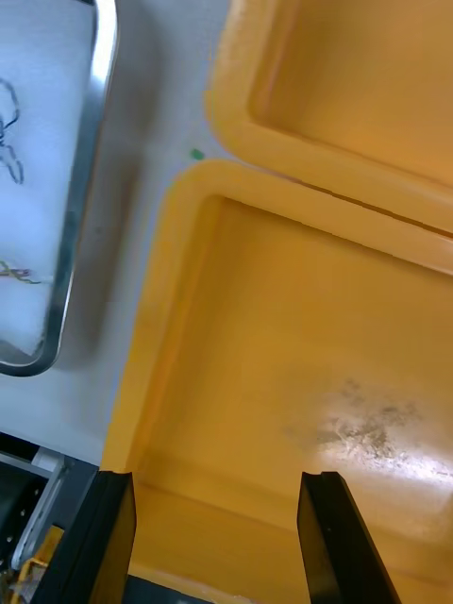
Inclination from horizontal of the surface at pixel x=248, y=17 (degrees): 3
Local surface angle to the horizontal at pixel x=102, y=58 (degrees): 12
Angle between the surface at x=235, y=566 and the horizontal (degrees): 88
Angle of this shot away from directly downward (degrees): 25
